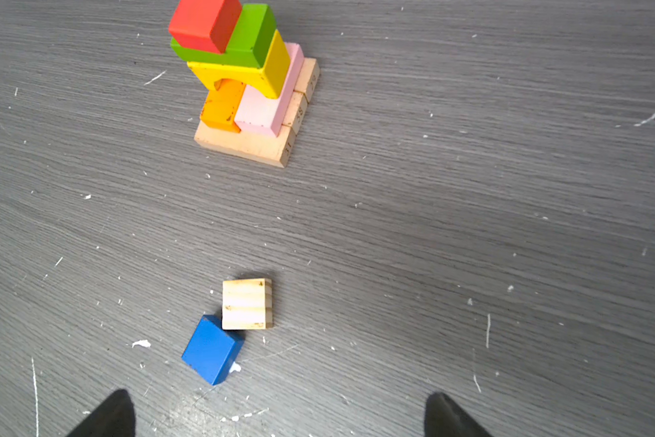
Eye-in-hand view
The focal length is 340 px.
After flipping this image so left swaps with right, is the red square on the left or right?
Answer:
right
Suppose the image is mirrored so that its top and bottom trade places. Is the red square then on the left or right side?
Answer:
left
